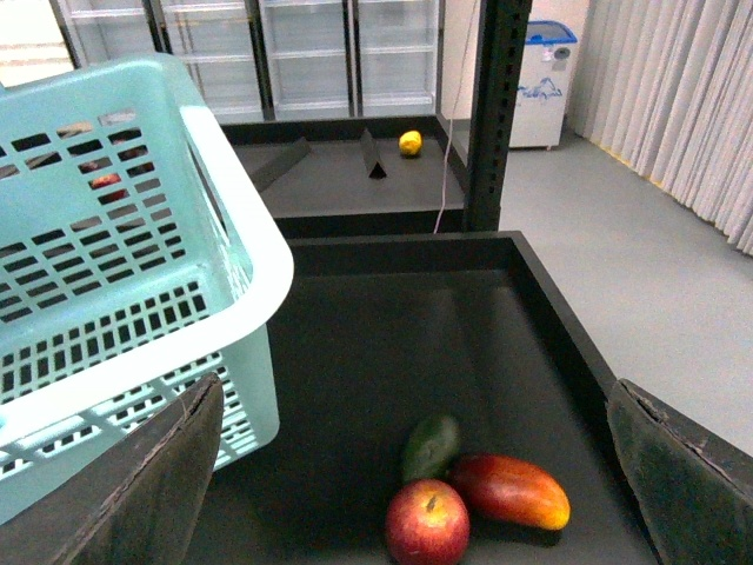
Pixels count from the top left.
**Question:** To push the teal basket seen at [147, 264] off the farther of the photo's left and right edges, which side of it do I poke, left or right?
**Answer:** left

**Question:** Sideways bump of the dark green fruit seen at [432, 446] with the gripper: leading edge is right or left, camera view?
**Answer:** right

